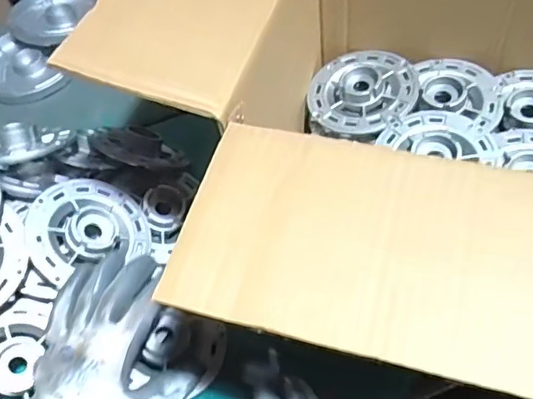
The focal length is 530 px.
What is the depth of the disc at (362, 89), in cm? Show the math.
Opposite edges: (306, 96), (418, 96)
Real size ≈ 11.4 cm
Size in pixels = 418 - 306 = 112 px
Depth = focal length · real size / size in pixels = 530 · 11.4 / 112 = 53.9 cm
